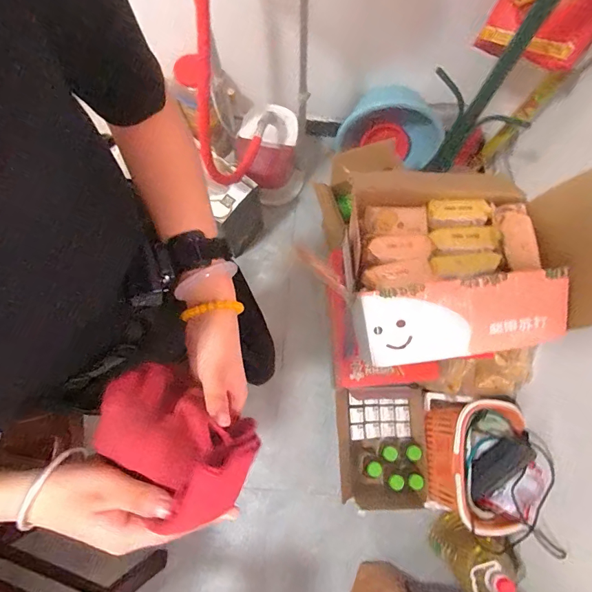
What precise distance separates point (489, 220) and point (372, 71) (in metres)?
0.953

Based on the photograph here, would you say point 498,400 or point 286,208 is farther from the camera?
point 286,208

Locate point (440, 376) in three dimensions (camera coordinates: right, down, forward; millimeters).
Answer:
(395, 220, 1050)

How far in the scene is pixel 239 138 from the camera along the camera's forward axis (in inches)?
53.66

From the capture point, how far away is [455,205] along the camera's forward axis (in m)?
0.709

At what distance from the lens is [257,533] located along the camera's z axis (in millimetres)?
1251

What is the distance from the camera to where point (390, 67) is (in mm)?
1346

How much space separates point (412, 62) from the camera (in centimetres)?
129.8

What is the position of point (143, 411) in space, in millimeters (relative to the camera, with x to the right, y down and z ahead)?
(-121, 91, 305)

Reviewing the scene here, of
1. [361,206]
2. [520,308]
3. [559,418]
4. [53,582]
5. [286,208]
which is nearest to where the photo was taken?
[520,308]

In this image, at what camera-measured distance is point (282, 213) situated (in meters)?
1.520

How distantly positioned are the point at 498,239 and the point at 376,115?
34.55 inches

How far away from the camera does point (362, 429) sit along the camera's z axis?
1.238 meters

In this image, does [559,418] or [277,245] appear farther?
[277,245]

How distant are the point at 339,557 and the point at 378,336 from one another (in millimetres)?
924

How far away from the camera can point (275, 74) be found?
4.278 feet

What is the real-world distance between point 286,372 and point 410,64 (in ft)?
3.758

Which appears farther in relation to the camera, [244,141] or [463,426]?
[244,141]

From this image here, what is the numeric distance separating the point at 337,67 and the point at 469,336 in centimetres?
119.3

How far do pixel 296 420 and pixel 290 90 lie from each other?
114.5 centimetres

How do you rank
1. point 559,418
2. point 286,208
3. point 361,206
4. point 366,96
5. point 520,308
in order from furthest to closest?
1. point 286,208
2. point 366,96
3. point 559,418
4. point 361,206
5. point 520,308

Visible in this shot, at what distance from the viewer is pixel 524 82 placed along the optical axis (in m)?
1.171

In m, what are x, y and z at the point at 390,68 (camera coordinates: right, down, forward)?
(0.331, -0.796, 1.349)
